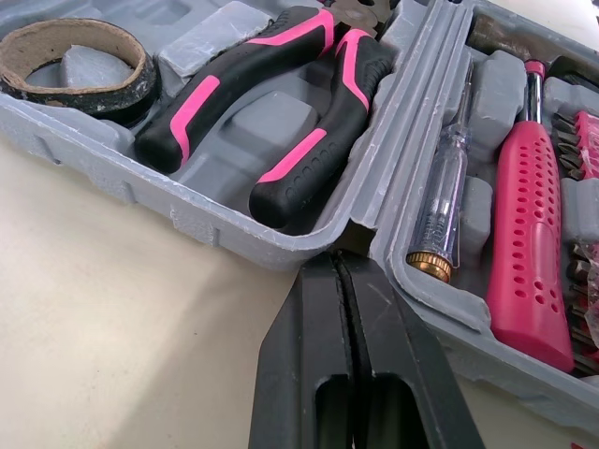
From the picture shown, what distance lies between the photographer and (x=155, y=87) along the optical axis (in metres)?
0.112

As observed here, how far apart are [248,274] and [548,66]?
0.178 metres

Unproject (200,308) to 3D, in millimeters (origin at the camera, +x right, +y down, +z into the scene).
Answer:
(-28, 21, 98)

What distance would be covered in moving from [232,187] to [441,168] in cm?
6.5

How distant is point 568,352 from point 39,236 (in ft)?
0.447

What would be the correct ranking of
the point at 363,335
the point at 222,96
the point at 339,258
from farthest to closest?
the point at 222,96
the point at 339,258
the point at 363,335

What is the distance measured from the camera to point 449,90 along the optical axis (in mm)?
134

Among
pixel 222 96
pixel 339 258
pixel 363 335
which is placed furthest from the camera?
pixel 222 96

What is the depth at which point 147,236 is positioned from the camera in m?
0.104

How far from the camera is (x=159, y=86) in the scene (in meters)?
0.114

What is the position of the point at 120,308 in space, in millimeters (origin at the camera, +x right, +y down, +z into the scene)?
(-48, 21, 94)

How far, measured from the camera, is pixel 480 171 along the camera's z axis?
14.0 centimetres

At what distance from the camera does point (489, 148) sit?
0.462 ft

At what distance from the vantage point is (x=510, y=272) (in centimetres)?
9.8

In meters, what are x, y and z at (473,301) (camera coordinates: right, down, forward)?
(0.038, 0.017, 0.084)

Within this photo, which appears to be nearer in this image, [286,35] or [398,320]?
[398,320]

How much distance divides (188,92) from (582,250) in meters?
0.127

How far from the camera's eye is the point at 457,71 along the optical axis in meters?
0.145

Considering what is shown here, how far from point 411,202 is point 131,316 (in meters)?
0.079

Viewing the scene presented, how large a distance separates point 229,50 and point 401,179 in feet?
0.239

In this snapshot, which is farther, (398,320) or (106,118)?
(106,118)

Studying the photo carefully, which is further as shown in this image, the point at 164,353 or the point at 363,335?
the point at 164,353

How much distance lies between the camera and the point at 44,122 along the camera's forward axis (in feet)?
0.278
